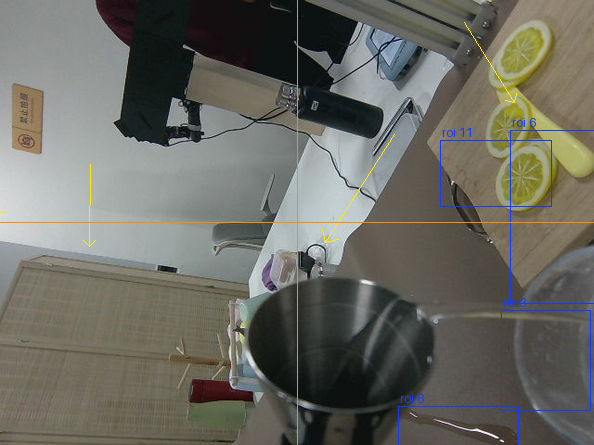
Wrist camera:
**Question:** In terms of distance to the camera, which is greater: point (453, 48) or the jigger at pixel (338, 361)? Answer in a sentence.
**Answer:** It would be point (453, 48).

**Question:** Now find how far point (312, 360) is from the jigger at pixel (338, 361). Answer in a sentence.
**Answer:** I'd say 1.4 cm.

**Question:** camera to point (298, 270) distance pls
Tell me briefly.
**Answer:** About 117.7 cm from the camera.

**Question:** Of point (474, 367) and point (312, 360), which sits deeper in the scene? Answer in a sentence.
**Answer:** Point (474, 367) is further.

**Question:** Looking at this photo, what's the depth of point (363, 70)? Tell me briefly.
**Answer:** 107.8 cm, roughly.

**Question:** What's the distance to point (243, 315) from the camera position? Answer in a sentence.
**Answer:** I'd say 109.9 cm.

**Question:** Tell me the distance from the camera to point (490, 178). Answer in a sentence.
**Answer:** It's roughly 43.0 cm from the lens.

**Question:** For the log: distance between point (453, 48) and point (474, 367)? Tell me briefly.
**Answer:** Around 35.8 cm.

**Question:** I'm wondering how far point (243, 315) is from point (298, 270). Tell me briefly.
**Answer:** Estimated: 19.3 cm.

